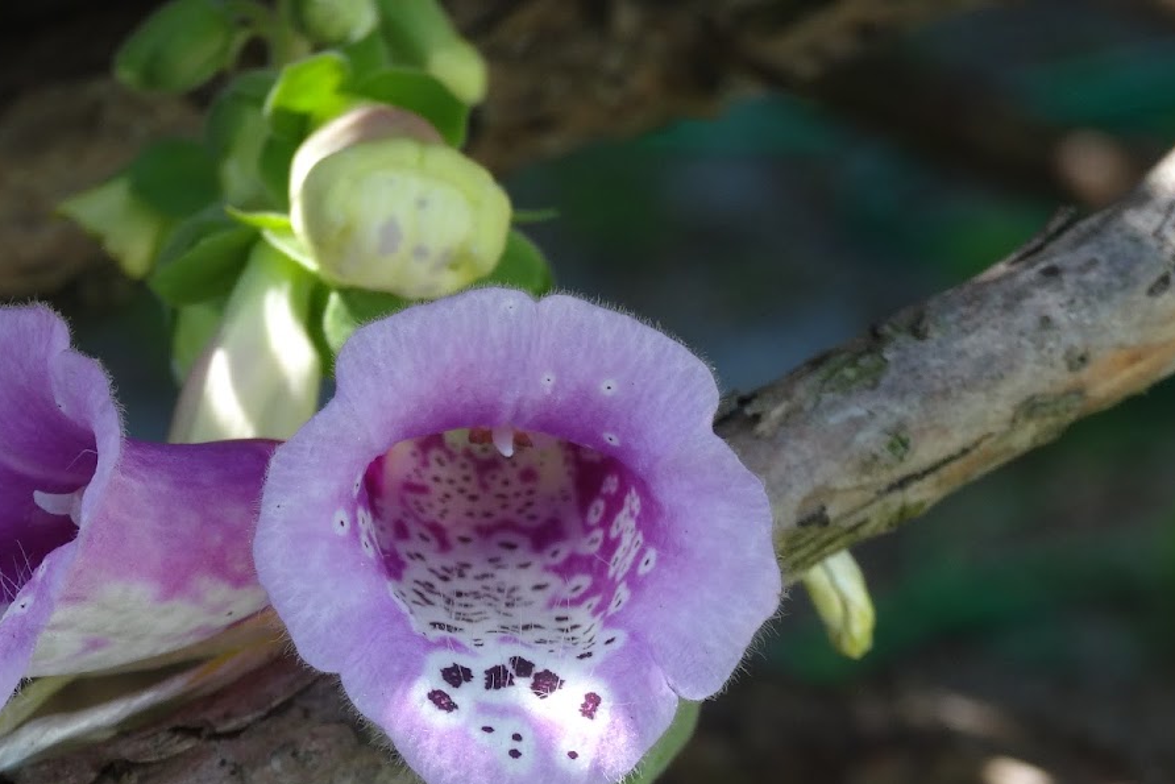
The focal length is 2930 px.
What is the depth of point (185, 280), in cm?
23.1
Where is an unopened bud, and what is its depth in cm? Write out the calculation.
Pixel: (401, 216)
Edges: (293, 207), (509, 228)
Size in the image = sqrt((509 - 293)**2 + (228 - 207)**2) = 217 px
True size ~ 1.6 cm
Distance from the camera = focal length * true size / size in the image = 2930 * 1.6 / 217 = 21.6 cm
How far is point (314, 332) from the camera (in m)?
0.23
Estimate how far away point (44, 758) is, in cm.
21.2
